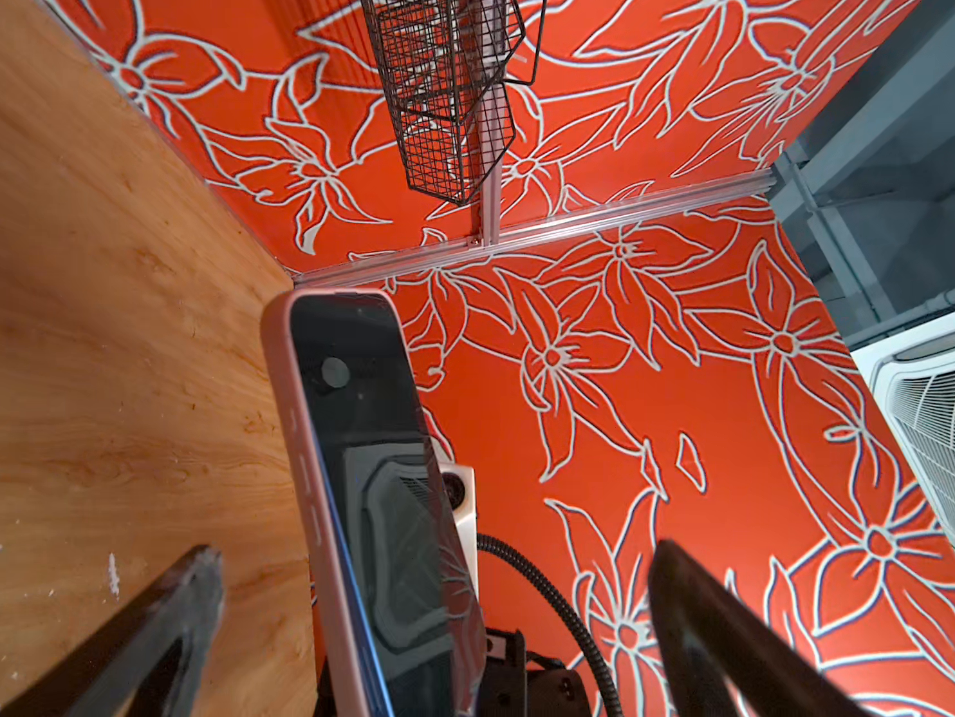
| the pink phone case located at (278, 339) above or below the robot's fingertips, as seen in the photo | above |
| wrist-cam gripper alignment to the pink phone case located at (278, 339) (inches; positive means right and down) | (-1.7, -1.0) |
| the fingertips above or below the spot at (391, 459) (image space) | below |
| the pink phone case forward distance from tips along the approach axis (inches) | 2.1 |
